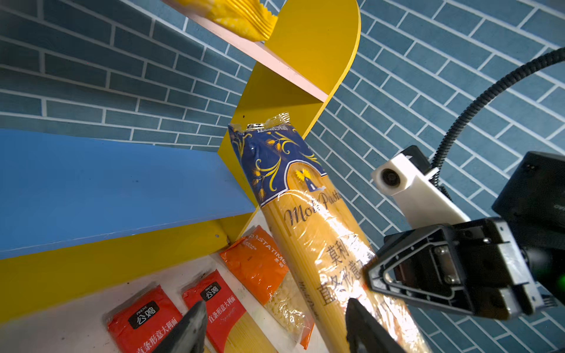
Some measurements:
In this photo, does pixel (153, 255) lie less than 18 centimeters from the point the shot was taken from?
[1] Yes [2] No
2
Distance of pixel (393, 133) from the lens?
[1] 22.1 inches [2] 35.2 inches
1
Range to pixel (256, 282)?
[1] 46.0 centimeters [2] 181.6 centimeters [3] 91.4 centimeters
1
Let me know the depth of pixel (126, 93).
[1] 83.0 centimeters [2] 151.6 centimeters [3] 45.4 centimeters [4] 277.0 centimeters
3
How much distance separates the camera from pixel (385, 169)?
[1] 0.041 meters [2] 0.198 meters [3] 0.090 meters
2
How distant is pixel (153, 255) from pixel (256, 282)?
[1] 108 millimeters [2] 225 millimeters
2
